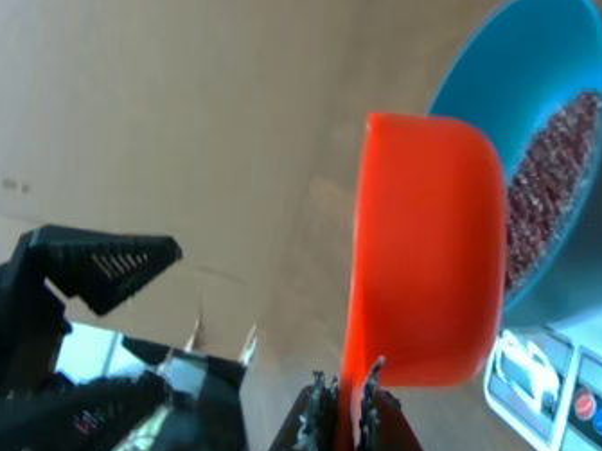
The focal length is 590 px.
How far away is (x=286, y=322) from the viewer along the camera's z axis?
35.06 inches

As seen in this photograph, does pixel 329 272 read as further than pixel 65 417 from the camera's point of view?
Yes

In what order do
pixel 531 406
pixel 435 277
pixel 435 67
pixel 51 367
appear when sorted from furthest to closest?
pixel 435 67
pixel 51 367
pixel 531 406
pixel 435 277

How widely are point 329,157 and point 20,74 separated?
1.643 ft

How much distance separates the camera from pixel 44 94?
3.162 feet

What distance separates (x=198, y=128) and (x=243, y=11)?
210mm

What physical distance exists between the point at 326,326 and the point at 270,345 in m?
0.245

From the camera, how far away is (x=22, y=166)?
987 millimetres

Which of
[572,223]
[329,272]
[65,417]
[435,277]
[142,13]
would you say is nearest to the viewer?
[435,277]

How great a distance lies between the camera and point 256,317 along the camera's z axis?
1.094 m

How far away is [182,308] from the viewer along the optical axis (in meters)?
1.088

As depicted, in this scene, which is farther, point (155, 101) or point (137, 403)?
point (155, 101)

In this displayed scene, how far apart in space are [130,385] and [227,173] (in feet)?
2.608

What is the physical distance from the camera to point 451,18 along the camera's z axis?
2.011ft

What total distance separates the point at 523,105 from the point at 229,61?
741mm

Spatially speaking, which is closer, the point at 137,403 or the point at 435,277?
the point at 435,277

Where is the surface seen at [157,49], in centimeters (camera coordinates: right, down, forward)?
(-23.0, -28.7, 96.7)

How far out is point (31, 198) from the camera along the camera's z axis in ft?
3.288

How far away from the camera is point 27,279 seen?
13.23 inches

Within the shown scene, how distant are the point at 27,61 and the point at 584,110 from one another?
2.937 feet

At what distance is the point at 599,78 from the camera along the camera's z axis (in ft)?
0.929

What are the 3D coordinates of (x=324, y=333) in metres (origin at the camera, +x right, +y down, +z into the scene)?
(0.031, 0.131, 0.717)

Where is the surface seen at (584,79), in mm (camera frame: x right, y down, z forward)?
(151, -77, 293)
